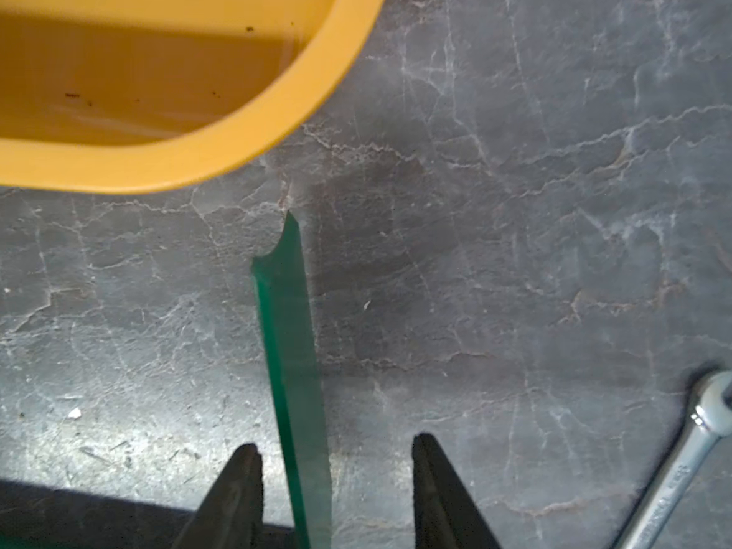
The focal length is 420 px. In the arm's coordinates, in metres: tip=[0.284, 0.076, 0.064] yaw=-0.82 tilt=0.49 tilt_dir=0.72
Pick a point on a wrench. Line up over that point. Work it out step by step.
Wrench: pixel (719, 416)
Going straight down, the gripper lands at: (333, 395)
Gap right in the image ≈ 0.136 m
Gap up in the image ≈ -0.005 m
Image right, in the arm's axes = (cos(yaw), sin(yaw)) = (cos(-0.82), sin(-0.82)) = (0.682, -0.731)
Image up, in the arm's axes = (-sin(yaw), cos(yaw)) = (0.731, 0.682)
Move = gap right × image right + gap up × image up = 0.136 × (0.682, -0.731) + (-0.005) × (0.731, 0.682) = (0.089, -0.103) m
Goal = tip + move = (0.284, 0.076) + (0.089, -0.103) = (0.373, -0.027) m
Distance to move = √(0.089² + (-0.103)²) = 0.136 m
Already lined up (within 0.02 m)? 0.136 ≥ 0.02, so no
